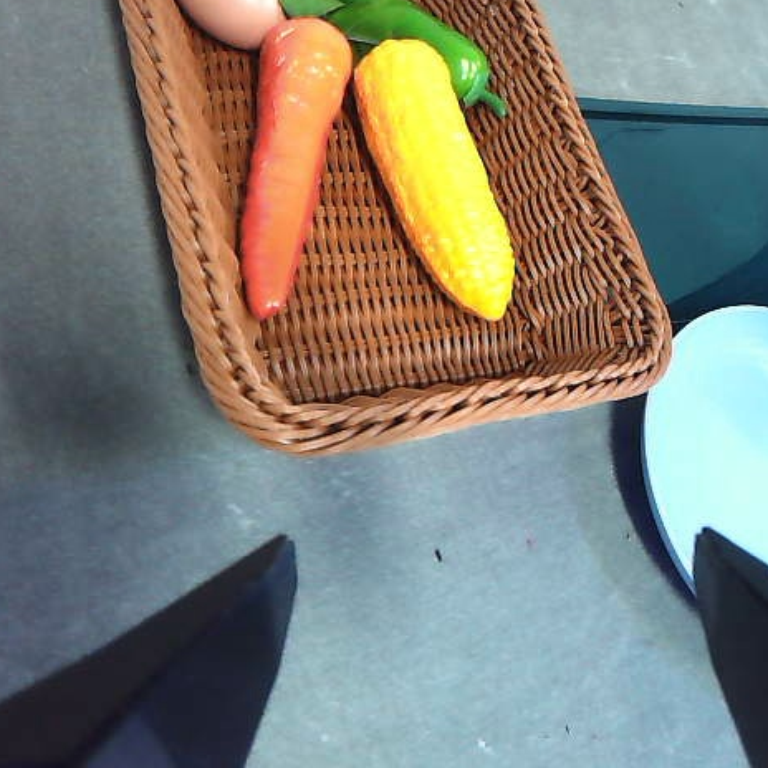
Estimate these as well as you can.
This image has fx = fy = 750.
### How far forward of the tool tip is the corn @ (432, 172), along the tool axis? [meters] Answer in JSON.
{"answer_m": 0.230}

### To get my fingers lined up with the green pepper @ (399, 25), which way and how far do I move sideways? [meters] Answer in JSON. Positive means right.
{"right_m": -0.049}

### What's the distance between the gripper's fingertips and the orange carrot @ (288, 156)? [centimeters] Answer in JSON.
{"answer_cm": 24.0}

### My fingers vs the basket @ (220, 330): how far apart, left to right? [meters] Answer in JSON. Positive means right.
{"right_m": -0.092}

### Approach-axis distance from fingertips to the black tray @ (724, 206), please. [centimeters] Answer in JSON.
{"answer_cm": 39.2}

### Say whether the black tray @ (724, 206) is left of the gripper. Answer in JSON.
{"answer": false}

